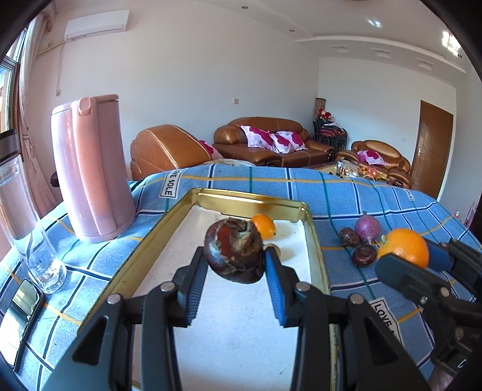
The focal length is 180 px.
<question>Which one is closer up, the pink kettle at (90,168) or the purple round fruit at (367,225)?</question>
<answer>The pink kettle is closer to the camera.</answer>
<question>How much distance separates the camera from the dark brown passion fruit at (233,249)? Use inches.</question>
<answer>Close to 4.0 in.</answer>
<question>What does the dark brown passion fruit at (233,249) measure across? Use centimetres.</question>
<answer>I'd put it at 3.5 cm.</answer>
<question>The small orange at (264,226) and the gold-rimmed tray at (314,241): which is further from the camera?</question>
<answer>The small orange is more distant.</answer>
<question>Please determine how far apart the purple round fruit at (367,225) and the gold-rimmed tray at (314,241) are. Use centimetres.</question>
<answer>12.8 cm</answer>
